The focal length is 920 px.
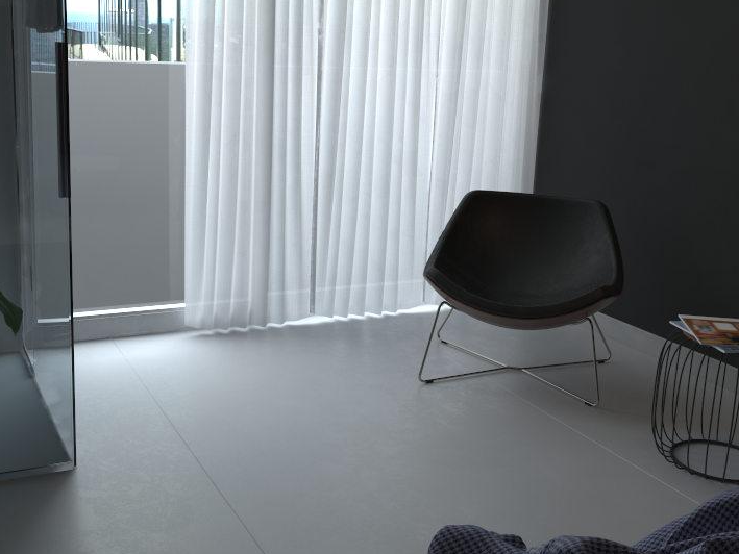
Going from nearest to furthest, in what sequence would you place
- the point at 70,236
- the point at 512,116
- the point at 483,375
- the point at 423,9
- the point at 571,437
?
the point at 70,236 → the point at 571,437 → the point at 483,375 → the point at 423,9 → the point at 512,116

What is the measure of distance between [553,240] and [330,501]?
1779 mm

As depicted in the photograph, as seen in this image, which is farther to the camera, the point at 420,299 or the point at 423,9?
the point at 420,299

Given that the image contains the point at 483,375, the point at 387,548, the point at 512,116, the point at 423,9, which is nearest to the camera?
the point at 387,548

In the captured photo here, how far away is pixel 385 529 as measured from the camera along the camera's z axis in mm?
2553

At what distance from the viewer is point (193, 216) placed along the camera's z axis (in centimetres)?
398

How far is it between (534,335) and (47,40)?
264 cm

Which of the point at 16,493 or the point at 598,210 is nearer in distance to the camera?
the point at 16,493

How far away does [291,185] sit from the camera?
163 inches

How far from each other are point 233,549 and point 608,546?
1.39m

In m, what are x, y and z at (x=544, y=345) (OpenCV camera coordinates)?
(0.79, 0.31, 4.19)

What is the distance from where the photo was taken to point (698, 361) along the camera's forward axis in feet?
12.7

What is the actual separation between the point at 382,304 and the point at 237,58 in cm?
138

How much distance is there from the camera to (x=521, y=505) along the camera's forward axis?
8.94 feet

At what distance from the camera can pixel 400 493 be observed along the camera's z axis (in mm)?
2761

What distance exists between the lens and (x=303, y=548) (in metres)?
2.44

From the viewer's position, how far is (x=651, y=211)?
4.04 metres

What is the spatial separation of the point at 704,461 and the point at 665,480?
230 mm

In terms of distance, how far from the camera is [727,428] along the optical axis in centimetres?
336

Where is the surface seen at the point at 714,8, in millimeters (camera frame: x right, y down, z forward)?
(1368, -1065, 3648)

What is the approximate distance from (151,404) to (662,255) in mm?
2232

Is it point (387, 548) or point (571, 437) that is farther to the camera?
point (571, 437)

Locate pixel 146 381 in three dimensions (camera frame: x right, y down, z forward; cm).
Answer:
(-85, 40, 352)
